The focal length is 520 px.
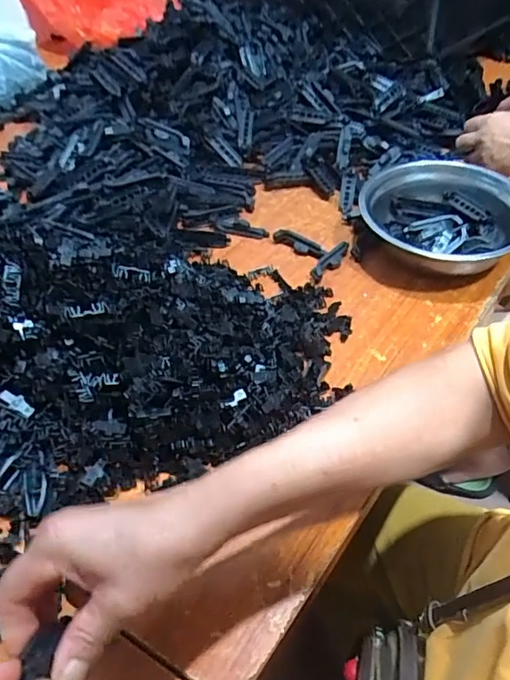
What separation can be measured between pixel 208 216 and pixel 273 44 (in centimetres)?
54.0

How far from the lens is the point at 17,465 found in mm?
441

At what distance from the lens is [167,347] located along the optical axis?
468 millimetres

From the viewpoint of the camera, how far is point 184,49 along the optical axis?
953 millimetres

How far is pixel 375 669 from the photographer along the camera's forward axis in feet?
1.339

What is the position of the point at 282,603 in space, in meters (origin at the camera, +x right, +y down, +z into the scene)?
(0.022, 0.198, 0.360)

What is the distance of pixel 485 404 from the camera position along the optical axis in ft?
1.044

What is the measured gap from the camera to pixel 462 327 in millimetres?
544

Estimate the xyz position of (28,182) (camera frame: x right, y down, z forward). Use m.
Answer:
(-0.288, -0.197, 0.804)

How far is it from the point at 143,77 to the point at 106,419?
653 millimetres

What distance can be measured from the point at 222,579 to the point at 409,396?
19.8cm

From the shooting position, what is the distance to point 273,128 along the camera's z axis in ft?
2.742

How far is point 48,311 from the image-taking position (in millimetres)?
472

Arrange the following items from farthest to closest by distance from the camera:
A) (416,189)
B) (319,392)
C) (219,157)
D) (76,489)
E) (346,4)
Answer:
(346,4) → (219,157) → (416,189) → (319,392) → (76,489)

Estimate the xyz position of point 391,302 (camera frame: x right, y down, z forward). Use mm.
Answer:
(163, -37, 589)

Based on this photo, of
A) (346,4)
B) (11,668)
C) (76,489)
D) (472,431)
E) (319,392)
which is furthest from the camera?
(346,4)

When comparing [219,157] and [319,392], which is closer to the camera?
[319,392]

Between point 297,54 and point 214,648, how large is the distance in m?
1.058

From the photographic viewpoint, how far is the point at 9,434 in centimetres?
45.6

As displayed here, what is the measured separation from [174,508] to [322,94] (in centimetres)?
75.9

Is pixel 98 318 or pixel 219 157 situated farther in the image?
pixel 219 157

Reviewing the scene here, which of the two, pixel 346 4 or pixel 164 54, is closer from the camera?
pixel 164 54

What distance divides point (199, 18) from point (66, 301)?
2.486 feet
